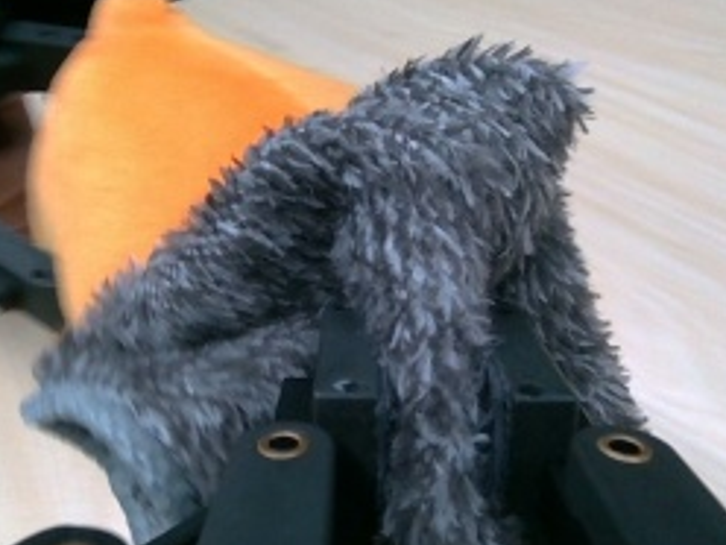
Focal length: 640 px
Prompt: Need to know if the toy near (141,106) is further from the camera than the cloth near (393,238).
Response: Yep.

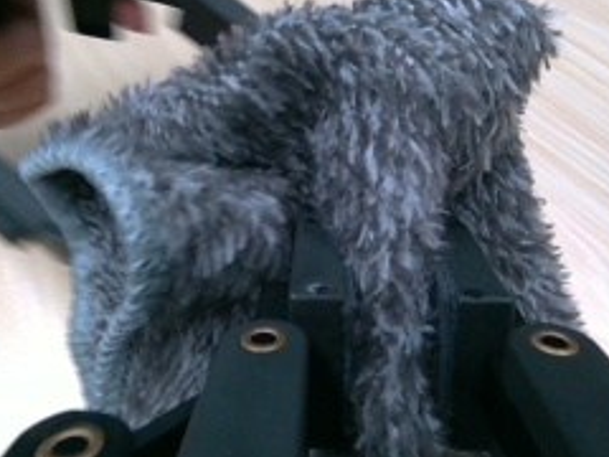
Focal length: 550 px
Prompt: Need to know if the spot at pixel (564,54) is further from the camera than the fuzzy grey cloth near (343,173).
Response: Yep.

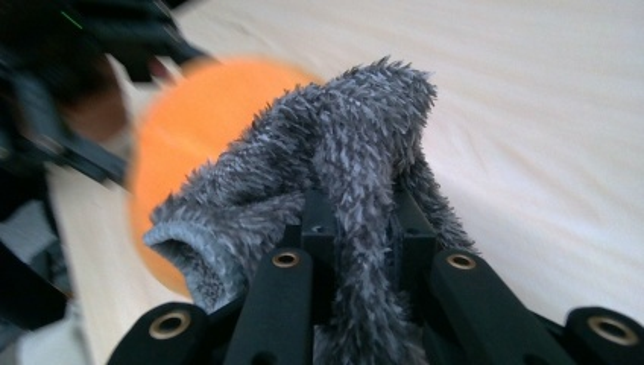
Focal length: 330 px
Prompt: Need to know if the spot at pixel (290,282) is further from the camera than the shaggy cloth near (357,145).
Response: Nope.

